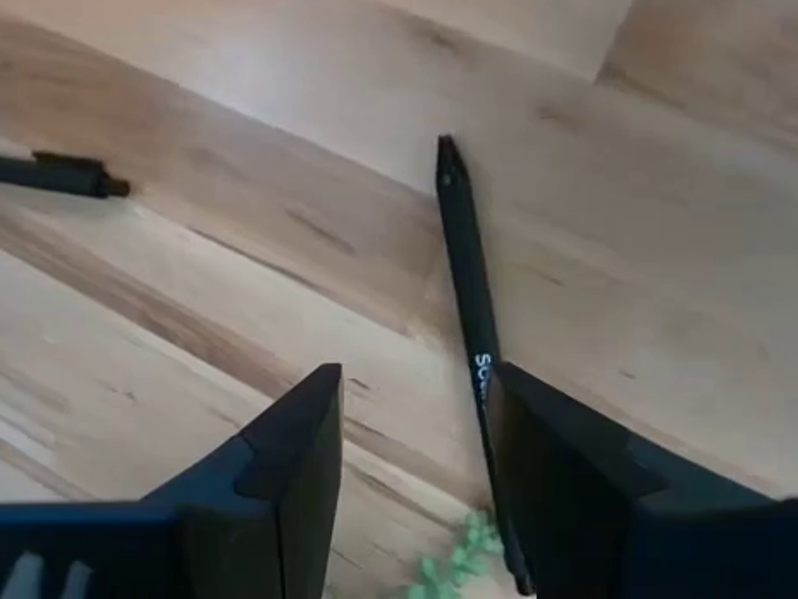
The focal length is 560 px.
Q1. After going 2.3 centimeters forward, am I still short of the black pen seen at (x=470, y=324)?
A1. Yes

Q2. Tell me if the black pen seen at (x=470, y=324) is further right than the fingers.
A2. Yes

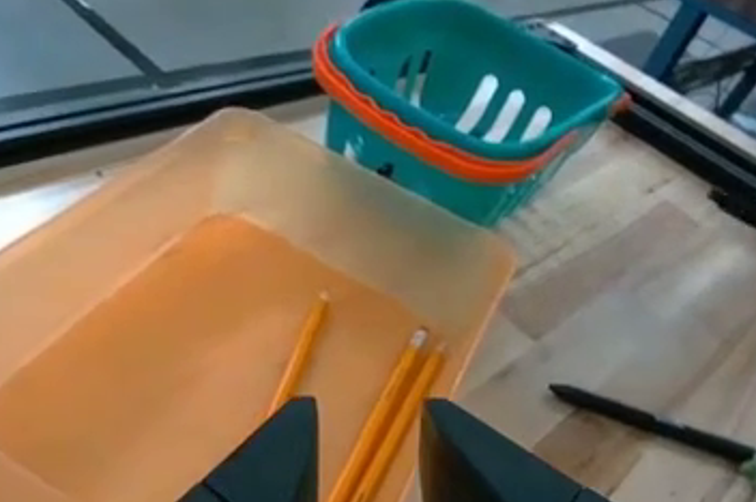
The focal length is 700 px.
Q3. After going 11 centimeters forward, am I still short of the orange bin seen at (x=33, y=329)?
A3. Yes

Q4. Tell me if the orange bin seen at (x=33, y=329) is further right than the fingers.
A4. No

